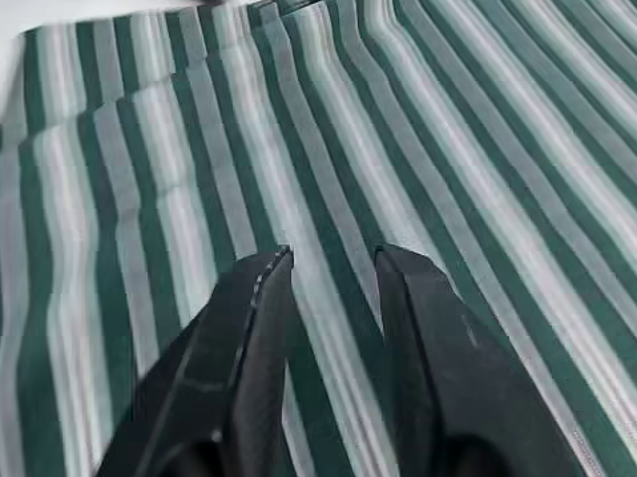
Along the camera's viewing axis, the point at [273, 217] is 6.0 inches out.
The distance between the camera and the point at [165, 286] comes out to 5.5 inches.
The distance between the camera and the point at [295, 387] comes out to 4.7 inches.
